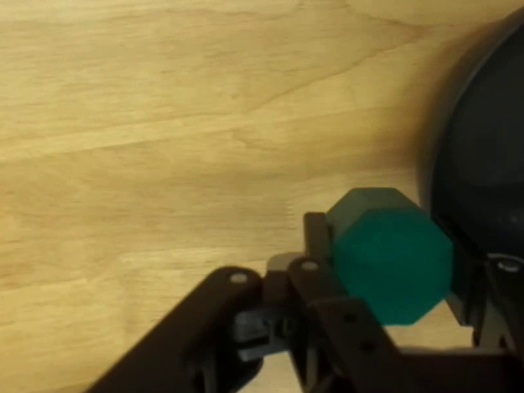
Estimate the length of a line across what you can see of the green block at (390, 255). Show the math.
Real span ≈ 5.2 cm
Edges: (337, 202), (438, 303)
Apparent span = sqrt((438 - 337)^2 + (303 - 202)^2) = 143 px
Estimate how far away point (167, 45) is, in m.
0.23
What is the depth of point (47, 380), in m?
0.30
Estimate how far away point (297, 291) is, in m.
0.12
